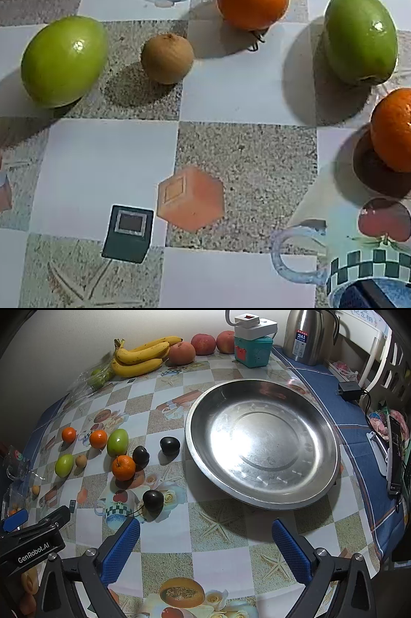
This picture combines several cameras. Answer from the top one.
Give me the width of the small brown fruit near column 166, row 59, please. 2.5 cm
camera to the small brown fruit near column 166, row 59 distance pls 20.5 cm
